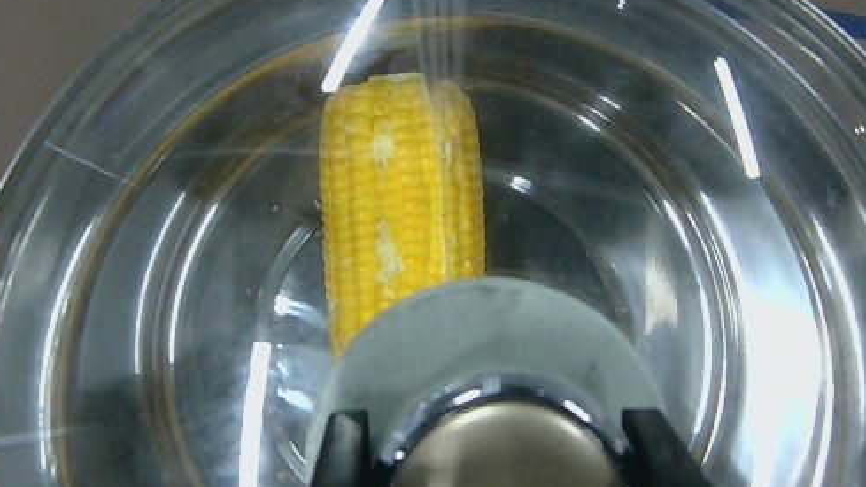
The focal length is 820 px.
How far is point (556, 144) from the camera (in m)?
0.281
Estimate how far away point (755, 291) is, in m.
0.245
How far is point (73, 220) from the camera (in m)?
0.201
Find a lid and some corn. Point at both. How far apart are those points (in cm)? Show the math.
Lid: at (645, 147), depth ≈ 26.1 cm
Corn: at (401, 158), depth ≈ 23.7 cm
Difference across the image ≈ 7.7 cm
Depth difference = 26.1 − 23.7 = 2.4 cm
Distance = √(difference across the image² + depth difference²) = √(7.7² + 2.4²) = 8.1 cm
